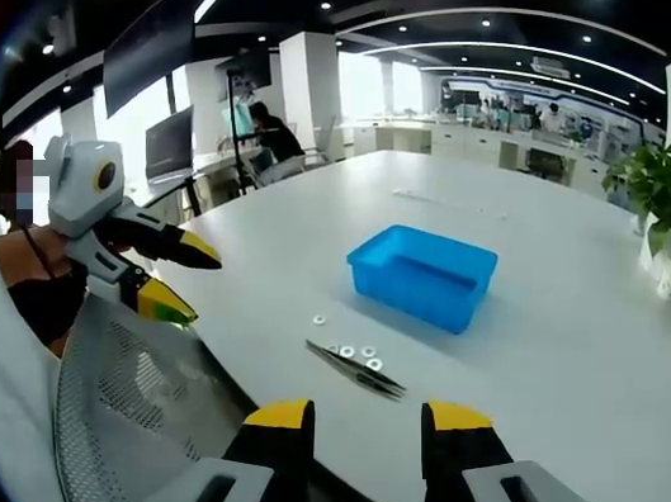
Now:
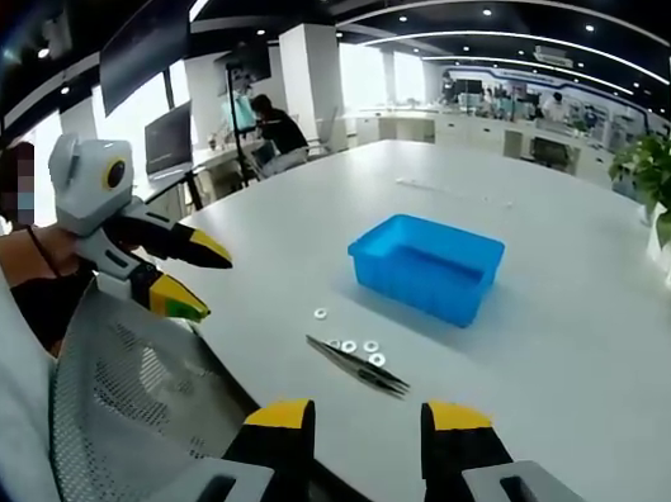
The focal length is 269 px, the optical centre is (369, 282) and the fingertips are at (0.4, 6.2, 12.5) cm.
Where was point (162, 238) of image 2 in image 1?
[153, 240]
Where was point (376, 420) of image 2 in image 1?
[374, 422]
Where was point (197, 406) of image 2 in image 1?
[195, 407]
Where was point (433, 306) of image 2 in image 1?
[428, 313]
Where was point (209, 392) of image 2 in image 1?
[207, 395]
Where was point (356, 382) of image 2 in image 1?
[355, 385]
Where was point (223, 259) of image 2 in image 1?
[213, 260]
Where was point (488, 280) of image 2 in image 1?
[482, 289]
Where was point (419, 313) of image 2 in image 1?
[415, 320]
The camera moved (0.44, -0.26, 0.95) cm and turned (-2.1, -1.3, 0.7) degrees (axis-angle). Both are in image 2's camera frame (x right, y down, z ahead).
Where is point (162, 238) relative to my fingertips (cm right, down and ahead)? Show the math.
In image 1: (153, 240)
Lens distortion: too large to triangulate
Depth by eye: about 18.7 cm
Right of the camera: about -18.6 cm
Down from the camera: about -3.9 cm
Offset = (right, down, depth) - fingertips = (-18.6, -3.9, 18.7) - (0.4, 6.2, 12.5) = (-19.0, -10.1, 6.2) cm
Would closing now pinch that exact spot? no
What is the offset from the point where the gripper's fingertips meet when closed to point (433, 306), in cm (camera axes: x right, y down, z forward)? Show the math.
In image 1: (428, 313)
Lens distortion: small
Corrected for the turn = (428, 313) rotated by (2.1, 1.3, -0.7) degrees = (435, 302)
Shift in y = 302 - 306 = -4 px, too small to triangulate
Depth by eye: about 28.9 cm
Right of the camera = (x - centre x) * depth / focal length = (433 - 369) * 28.9 / 269 = 6.9 cm
Down from the camera = (y - centre y) * depth / focal length = (306 - 282) * 28.9 / 269 = 2.6 cm
Offset = (right, down, depth) - fingertips = (6.9, 2.6, 28.9) - (0.4, 6.2, 12.5) = (6.5, -3.6, 16.4) cm
Would closing now pinch that exact spot? no
